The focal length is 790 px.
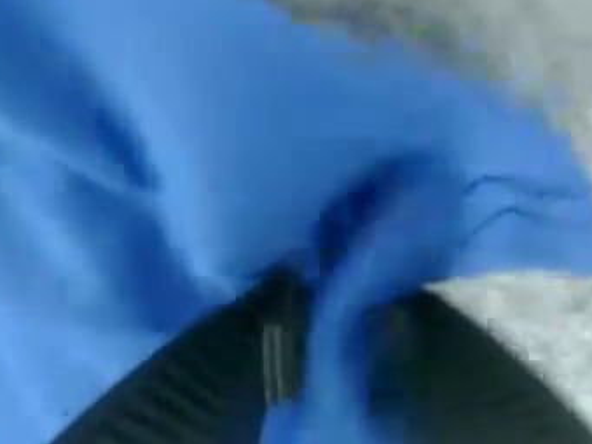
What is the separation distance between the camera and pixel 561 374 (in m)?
0.14

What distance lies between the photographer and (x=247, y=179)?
0.356 feet

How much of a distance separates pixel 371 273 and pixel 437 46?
0.04 m

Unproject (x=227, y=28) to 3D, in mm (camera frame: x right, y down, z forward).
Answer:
(-8, -24, 97)

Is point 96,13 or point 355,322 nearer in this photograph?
point 96,13

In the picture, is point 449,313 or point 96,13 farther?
point 449,313

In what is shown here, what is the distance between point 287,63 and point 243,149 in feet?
0.04

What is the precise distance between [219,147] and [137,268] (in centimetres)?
2.4

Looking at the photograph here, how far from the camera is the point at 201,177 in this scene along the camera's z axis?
0.354 feet

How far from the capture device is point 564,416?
97 millimetres

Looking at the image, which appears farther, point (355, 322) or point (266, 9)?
point (355, 322)

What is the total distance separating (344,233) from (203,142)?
25mm

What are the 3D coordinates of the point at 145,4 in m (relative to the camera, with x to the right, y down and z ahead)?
(-0.018, -0.026, 0.095)

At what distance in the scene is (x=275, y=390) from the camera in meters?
0.12

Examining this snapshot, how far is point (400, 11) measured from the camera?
10.2 cm

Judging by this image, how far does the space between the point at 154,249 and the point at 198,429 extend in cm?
2.9

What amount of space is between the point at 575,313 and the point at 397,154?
4.8cm

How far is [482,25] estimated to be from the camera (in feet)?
0.34

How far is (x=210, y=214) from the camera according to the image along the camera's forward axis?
11.1 cm

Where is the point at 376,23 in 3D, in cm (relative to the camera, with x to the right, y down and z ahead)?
(1.1, -2.6, 10.3)

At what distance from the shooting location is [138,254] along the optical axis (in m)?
0.12
